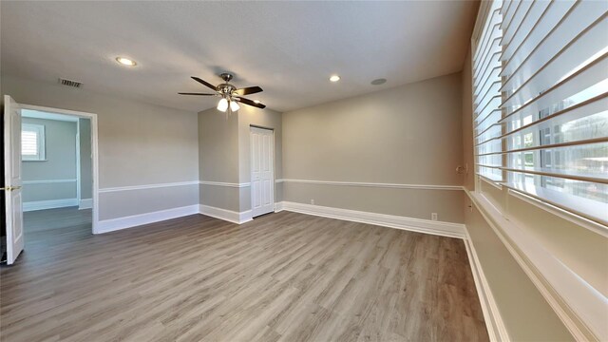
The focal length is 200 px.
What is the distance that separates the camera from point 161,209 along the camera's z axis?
14.4ft

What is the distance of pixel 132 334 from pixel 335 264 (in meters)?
1.87

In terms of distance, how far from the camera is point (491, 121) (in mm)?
1654

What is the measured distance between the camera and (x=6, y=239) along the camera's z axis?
8.48ft

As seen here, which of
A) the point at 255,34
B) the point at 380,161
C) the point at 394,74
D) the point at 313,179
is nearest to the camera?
the point at 255,34

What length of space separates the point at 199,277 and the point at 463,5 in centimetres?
355

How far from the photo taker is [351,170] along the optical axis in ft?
13.5

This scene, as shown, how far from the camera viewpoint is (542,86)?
2.78ft

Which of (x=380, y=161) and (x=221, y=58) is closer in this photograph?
(x=221, y=58)

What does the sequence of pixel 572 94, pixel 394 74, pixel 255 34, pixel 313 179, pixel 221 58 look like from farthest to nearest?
pixel 313 179, pixel 394 74, pixel 221 58, pixel 255 34, pixel 572 94

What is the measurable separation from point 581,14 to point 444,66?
2694 millimetres

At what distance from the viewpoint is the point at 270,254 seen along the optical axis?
8.86ft

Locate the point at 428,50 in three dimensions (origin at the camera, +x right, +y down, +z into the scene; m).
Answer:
(1.47, -1.42, 2.40)

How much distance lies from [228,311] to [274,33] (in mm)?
2575

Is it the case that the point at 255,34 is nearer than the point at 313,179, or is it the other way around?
the point at 255,34

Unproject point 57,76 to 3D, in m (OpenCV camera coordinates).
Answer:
(-3.46, -1.33, 2.85)

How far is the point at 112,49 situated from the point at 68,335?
8.75ft

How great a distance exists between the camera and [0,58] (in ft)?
7.70

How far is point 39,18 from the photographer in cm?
177

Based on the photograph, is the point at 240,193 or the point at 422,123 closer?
the point at 422,123

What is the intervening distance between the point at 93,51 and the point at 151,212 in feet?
9.98

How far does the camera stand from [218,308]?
171 centimetres

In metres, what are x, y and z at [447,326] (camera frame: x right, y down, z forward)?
(1.06, 1.14, 1.49)
